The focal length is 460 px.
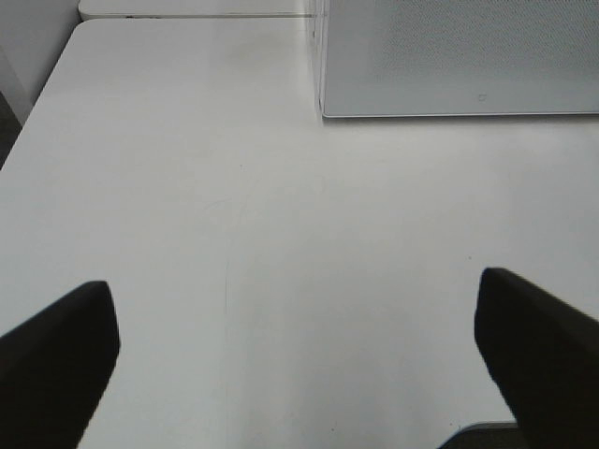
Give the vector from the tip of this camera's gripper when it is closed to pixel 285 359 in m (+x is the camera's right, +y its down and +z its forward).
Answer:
(-0.009, 0.090, 0.241)

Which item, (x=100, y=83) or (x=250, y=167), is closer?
(x=250, y=167)

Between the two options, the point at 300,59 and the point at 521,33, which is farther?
the point at 300,59

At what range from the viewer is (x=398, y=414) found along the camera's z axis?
1.102 ft

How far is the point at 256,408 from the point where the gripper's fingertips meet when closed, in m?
0.249

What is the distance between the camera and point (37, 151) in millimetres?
520

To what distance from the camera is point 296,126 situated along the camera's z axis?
1.784 ft

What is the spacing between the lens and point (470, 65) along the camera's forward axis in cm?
48.8

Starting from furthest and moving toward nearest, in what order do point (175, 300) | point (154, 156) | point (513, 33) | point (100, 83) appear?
point (100, 83), point (154, 156), point (513, 33), point (175, 300)

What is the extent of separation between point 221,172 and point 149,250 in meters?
0.115

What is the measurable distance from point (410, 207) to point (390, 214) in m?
0.023

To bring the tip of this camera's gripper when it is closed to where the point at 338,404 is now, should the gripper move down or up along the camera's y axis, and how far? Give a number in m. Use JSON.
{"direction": "down", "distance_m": 0.115}

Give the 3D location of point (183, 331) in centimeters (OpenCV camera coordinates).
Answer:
(-9.3, 10.4, 37.8)

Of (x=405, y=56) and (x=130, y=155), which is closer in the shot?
(x=405, y=56)

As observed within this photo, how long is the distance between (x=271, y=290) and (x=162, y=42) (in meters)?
0.438

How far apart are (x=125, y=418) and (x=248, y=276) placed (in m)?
0.142

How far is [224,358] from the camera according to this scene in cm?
36.3

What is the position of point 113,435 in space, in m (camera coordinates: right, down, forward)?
(-0.129, 0.162, 0.327)

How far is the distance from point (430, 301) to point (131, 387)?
24.8cm

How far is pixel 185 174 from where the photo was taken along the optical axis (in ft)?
1.621

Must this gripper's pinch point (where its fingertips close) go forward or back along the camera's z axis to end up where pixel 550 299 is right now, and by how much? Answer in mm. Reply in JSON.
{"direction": "back", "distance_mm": 21}

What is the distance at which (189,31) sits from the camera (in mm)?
685

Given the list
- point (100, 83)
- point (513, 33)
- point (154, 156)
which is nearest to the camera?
point (513, 33)

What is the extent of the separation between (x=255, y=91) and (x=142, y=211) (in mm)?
223

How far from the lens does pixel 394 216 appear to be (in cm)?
45.5

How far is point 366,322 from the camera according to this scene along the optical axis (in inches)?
15.04

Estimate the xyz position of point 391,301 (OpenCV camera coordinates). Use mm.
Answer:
(80, 83, 395)
